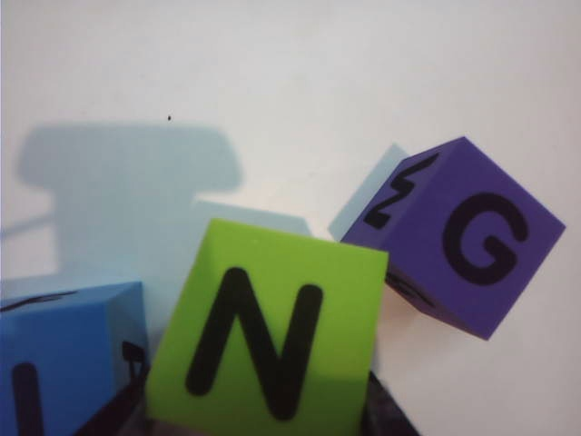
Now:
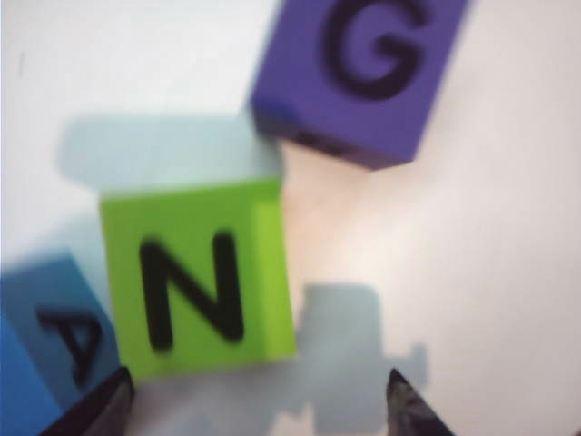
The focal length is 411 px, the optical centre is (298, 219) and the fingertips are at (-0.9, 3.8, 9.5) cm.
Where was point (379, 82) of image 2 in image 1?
[477, 270]
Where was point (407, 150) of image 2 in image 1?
[484, 329]
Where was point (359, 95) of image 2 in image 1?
[458, 273]
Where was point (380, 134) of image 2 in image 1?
[467, 310]
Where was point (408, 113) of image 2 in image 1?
[492, 302]
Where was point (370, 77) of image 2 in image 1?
[472, 264]
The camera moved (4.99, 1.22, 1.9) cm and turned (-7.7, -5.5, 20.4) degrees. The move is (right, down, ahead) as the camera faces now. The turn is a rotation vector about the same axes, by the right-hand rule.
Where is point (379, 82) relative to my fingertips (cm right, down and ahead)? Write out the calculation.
In image 1: (477, 270)
Lens distortion: small
With the camera's turn undone = (477, 270) rotated by (7.7, 5.5, -20.4) degrees = (523, 141)
Disparity in x = 523 − 379 = 144 px
Pixels from centre = 523 − 298 = 225 px
Depth = (focal length × move right − pixels from centre × move ahead) ÷ disparity = (411 × 4.99 − 225 × 1.9) ÷ 144 = (2050.89 − 427.5) ÷ 144 = 1623.39 ÷ 144 = 11.3 cm
Right of the camera = (x − centre x) × depth ÷ focal length = (379 − 298) × 11.3 ÷ 411 = 2.2 cm
Down from the camera = (y − centre y) × depth ÷ focal length = (82 − 219) × 11.3 ÷ 411 = -3.8 cm
Offset = (right, down, depth) − fingertips = (2.2, -3.8, 11.3) − (-0.9, 3.8, 9.5) = (3.1, -7.6, 1.8) cm
Between the fingers? no
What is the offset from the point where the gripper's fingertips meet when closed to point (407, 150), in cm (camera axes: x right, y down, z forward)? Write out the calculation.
In image 1: (484, 329)
Lens distortion: small
With the camera's turn undone = (484, 329) rotated by (7.7, 5.5, -20.4) degrees = (548, 196)
Disparity in x = 548 − 407 = 141 px
Pixels from centre = 548 − 298 = 250 px
Depth = (focal length × move right − pixels from centre × move ahead) ÷ disparity = (411 × 4.99 − 250 × 1.9) ÷ 141 = (2050.89 − 475) ÷ 141 = 1575.89 ÷ 141 = 11.2 cm
Right of the camera = (x − centre x) × depth ÷ focal length = (407 − 298) × 11.2 ÷ 411 = 3.0 cm
Down from the camera = (y − centre y) × depth ÷ focal length = (150 − 219) × 11.2 ÷ 411 = -1.9 cm
Offset = (right, down, depth) − fingertips = (3.0, -1.9, 11.2) − (-0.9, 3.8, 9.5) = (3.9, -5.7, 1.7) cm
Between the fingers? no
